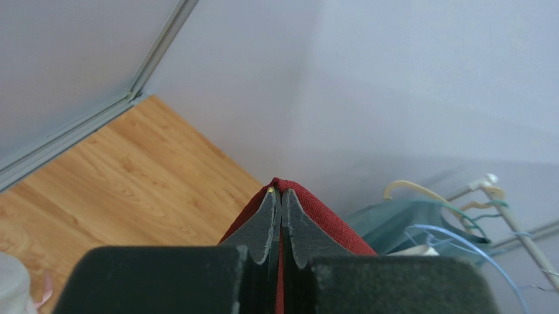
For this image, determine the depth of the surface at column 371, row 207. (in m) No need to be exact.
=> Approximately 0.77 meters.
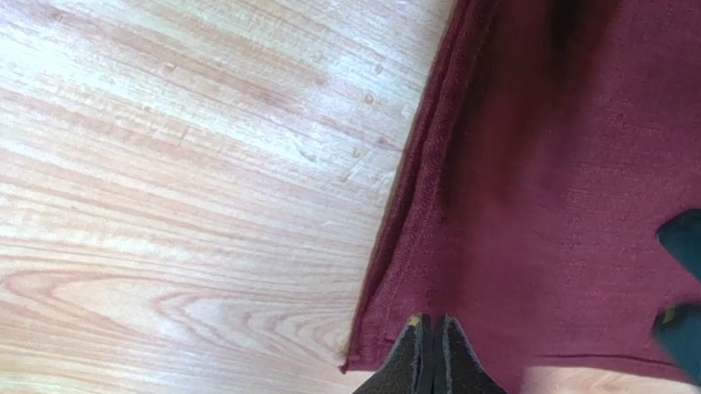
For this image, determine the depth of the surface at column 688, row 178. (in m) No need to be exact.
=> Approximately 0.24 meters.
